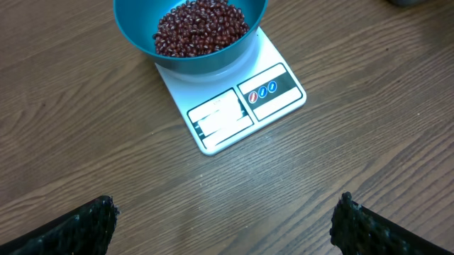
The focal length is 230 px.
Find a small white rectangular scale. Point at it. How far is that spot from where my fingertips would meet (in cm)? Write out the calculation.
Where the fingertips would meet: pixel (225, 209), depth ≈ 9.5 cm
Small white rectangular scale: pixel (234, 99), depth ≈ 29.3 cm
Ahead = object depth − fingertip depth = 29.3 − 9.5 = 19.8 cm
Right of the fingertips ≈ 0.9 cm
Down from the fingertips ≈ -7.0 cm
Distance = √(ahead² + right² + down²) = √(19.8² + 0.9² + (-7.0)²) = 21.0 cm
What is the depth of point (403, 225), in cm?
25.5
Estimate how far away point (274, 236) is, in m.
0.260
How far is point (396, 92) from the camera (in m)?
0.302
